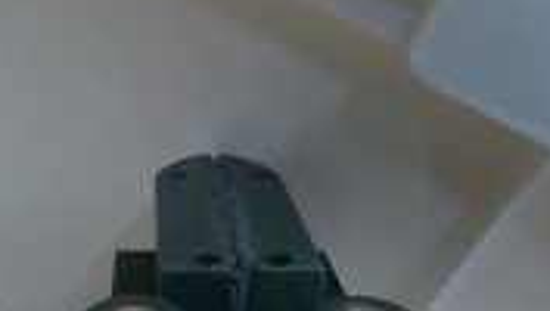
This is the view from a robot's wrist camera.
camera-to-white wall @ (x=35, y=85) distance	12.1 cm.
the spot at (x=54, y=169) / the white wall @ (x=35, y=85) distance	1.9 cm.
farther one between the spot at (x=417, y=250) and the spot at (x=48, y=94)	The spot at (x=48, y=94).
the spot at (x=125, y=219) camera range	12.5 cm.
